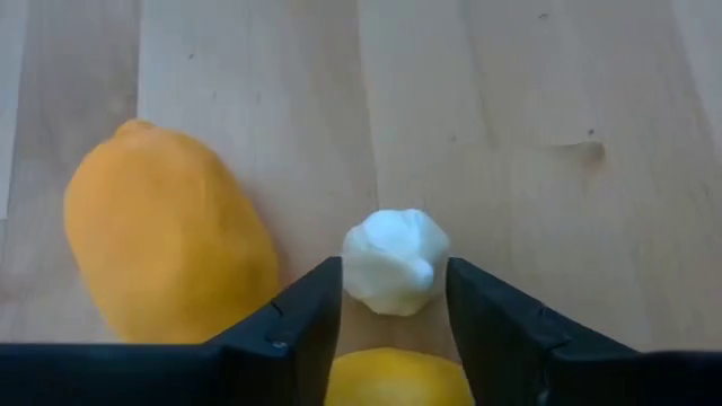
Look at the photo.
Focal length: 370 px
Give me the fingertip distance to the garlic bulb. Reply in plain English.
Around 0.5 cm to the garlic bulb.
